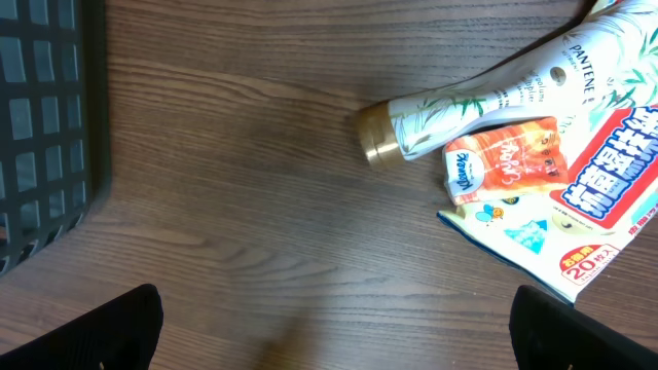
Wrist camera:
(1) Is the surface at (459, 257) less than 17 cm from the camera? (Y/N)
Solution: N
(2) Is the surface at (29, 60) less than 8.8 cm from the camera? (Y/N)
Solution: N
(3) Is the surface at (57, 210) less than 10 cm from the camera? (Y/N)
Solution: N
